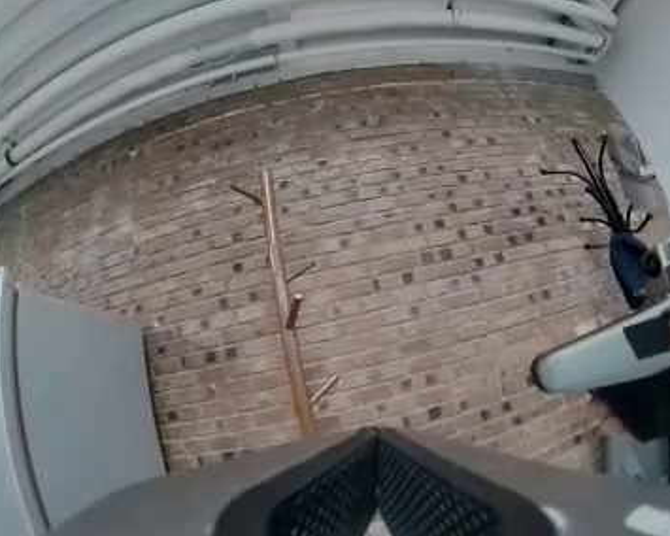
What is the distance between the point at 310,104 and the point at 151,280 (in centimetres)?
99.9

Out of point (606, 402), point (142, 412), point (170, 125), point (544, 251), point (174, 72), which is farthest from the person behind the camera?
point (170, 125)

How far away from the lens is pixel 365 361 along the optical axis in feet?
2.90

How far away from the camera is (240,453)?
2.741 feet

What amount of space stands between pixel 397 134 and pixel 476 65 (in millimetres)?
758

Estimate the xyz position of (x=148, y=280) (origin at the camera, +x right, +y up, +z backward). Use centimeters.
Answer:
(-73.6, -3.7, -104.5)

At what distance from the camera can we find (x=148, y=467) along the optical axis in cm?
70.5

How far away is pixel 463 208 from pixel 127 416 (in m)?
1.34

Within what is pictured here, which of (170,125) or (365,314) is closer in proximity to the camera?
(365,314)

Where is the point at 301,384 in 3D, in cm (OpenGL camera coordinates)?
(-7.6, -24.1, -56.7)

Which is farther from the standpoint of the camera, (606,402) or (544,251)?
(544,251)

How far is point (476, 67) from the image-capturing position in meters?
1.27

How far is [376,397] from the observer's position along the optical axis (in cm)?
84.8

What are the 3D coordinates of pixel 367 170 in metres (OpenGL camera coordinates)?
(0.120, 0.385, -1.094)

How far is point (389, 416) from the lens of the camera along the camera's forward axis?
82.6 centimetres

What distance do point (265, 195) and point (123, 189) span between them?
3.172ft

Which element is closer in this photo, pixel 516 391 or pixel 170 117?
pixel 516 391

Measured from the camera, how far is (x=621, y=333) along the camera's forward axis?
3.68 inches

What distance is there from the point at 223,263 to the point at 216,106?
83.5cm

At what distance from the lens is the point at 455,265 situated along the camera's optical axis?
95.1 cm

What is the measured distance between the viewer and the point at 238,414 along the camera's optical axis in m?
0.87

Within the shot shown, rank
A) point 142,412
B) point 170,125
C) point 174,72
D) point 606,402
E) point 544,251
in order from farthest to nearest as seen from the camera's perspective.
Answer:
point 170,125
point 174,72
point 544,251
point 142,412
point 606,402

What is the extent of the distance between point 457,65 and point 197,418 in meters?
2.00
